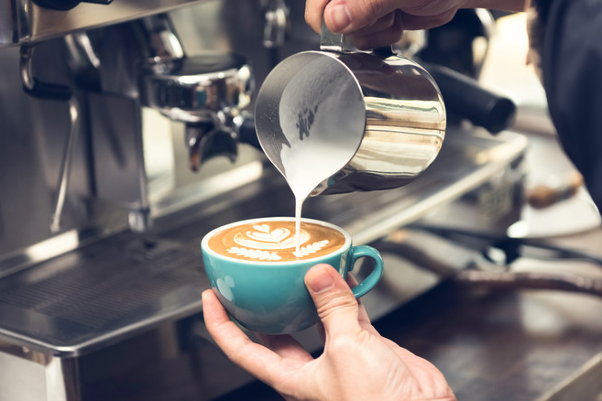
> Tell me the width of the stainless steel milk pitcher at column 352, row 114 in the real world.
Approximately 9.3 centimeters
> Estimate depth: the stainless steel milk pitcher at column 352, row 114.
Approximately 83.1 centimeters
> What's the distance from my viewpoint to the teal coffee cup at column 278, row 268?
Approximately 78.6 centimeters
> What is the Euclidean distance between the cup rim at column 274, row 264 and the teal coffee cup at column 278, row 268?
Approximately 0.4 centimeters
